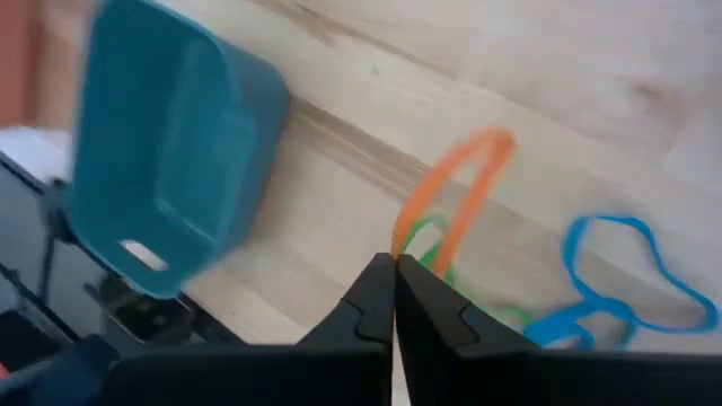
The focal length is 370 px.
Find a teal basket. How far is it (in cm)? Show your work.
Position in the image: (184, 108)
Edge pixels: (125, 277), (203, 28)
Size in the image = sqrt((203 - 125)^2 + (277 - 28)^2) = 261 px
Actual size: about 16.2 cm
Depth = focal length * actual size / size in the image = 370 * 16.2 / 261 = 23.0 cm
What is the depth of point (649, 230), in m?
0.164
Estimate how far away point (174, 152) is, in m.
0.262
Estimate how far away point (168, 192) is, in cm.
27.1
